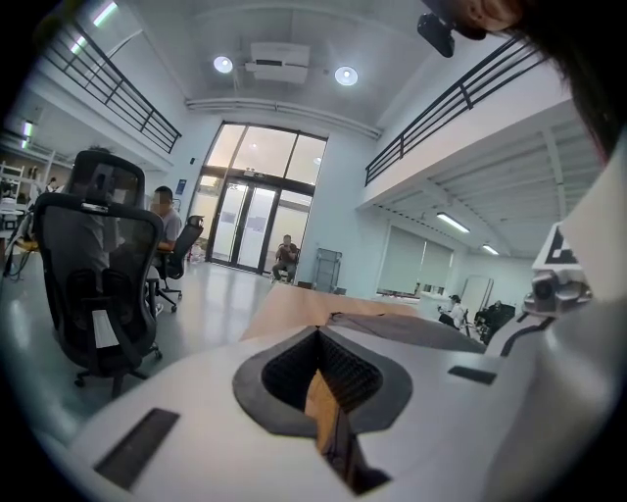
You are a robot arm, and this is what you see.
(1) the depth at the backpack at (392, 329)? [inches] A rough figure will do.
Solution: approximately 10 in
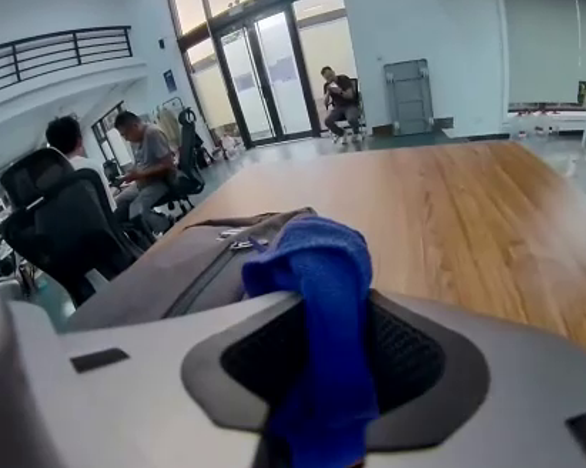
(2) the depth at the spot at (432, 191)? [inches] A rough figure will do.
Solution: approximately 15 in
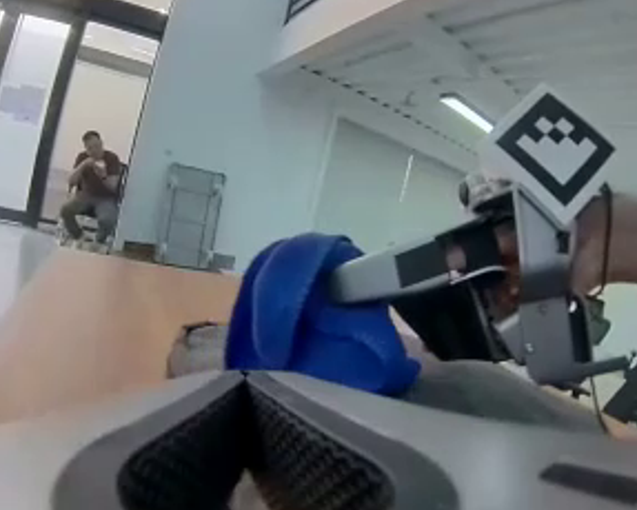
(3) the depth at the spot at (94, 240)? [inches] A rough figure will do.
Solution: approximately 114 in
